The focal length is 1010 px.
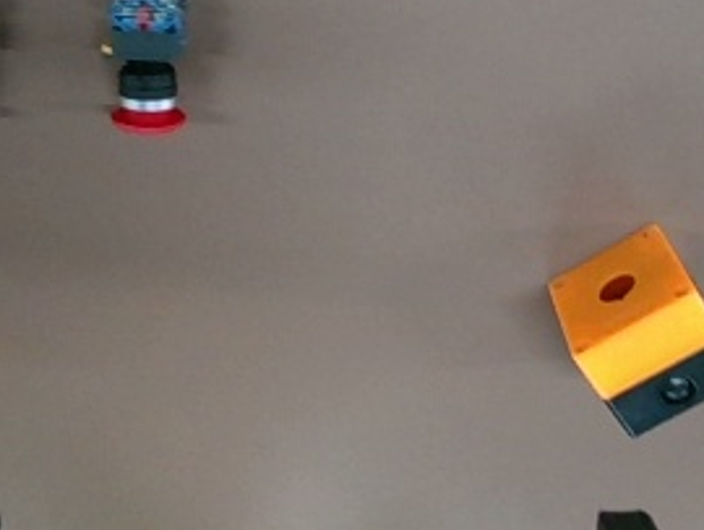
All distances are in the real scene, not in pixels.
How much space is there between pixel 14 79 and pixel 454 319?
28.2 centimetres

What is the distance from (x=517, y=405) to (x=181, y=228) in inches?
9.23

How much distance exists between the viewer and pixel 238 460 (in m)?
0.654

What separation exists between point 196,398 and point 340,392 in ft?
0.287

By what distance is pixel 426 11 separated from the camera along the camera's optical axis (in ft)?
1.669

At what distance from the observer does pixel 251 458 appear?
653 millimetres

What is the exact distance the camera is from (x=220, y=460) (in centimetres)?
65.4

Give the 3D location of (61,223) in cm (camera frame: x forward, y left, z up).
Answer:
(56.8, 16.3, 2.4)

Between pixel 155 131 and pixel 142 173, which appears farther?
pixel 142 173

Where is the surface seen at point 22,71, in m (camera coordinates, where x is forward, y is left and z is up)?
(0.523, 0.173, 0.101)

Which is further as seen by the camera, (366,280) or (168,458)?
(168,458)

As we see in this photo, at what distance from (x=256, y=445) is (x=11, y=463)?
155mm

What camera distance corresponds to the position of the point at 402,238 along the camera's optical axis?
1.885 feet

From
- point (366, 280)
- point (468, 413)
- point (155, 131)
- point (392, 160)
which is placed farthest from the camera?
point (468, 413)

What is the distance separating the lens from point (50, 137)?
1.778 feet

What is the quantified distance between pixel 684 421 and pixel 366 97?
29.5 centimetres

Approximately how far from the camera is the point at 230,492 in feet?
2.187

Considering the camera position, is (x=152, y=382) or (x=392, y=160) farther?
(x=152, y=382)

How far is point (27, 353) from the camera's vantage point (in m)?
0.611

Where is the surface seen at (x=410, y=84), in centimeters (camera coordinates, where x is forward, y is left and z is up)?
(52.9, -3.1, 9.6)

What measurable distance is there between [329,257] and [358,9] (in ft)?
0.479

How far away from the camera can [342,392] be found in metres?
0.628

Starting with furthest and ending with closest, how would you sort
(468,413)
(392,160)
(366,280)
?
(468,413), (366,280), (392,160)
